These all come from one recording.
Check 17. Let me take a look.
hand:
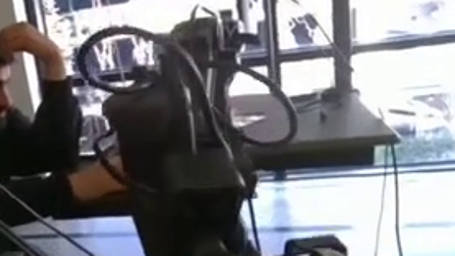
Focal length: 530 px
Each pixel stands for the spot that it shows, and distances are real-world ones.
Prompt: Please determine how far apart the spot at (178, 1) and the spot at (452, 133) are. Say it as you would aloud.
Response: one hundred eighty-nine centimetres

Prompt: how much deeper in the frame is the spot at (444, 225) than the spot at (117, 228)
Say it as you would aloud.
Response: one hundred eighty-two centimetres

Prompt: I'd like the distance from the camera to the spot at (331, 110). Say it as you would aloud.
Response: one hundred twenty-six centimetres

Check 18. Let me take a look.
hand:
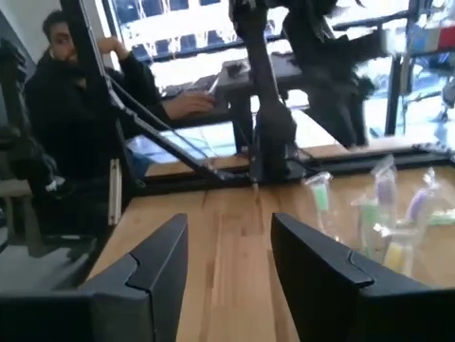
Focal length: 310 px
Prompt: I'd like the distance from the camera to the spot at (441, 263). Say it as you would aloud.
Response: forty-six centimetres

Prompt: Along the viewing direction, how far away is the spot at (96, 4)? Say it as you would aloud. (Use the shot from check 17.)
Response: three hundred forty-eight centimetres

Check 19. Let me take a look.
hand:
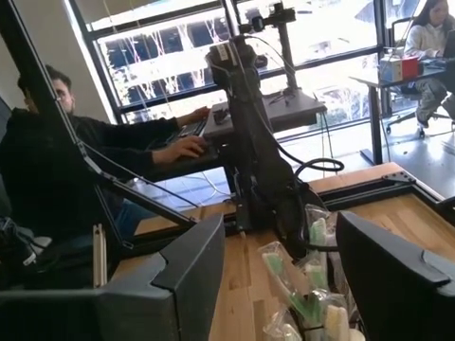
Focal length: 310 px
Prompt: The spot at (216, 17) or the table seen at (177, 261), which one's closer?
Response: the table seen at (177, 261)

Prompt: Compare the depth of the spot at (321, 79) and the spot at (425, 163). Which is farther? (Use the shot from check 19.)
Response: the spot at (321, 79)

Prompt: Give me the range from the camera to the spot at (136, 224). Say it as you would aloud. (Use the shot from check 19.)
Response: eighty-seven centimetres

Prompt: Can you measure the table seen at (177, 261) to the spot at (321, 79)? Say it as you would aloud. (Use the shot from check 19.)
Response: three hundred seventy-two centimetres

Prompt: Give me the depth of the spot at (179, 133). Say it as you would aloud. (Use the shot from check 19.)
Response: one hundred thirty-eight centimetres

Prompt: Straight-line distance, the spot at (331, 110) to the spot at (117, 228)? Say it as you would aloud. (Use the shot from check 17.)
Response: fifty-five centimetres

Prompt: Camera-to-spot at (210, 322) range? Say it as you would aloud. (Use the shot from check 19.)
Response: nine centimetres

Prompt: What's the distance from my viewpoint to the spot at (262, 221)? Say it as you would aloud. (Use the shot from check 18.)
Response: sixty centimetres

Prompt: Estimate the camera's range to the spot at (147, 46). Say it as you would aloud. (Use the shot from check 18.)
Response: three hundred thirty-three centimetres

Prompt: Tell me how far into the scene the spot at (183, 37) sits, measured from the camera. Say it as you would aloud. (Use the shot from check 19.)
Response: three hundred thirty centimetres

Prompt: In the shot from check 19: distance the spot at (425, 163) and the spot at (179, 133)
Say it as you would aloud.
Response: two hundred sixteen centimetres

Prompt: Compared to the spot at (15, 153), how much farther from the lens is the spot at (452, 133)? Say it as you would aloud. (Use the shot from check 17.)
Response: two hundred forty-one centimetres

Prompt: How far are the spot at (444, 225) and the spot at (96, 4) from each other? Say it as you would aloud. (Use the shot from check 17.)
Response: two hundred forty-two centimetres

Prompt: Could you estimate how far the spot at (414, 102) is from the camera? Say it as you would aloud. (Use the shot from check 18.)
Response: three hundred twenty-seven centimetres

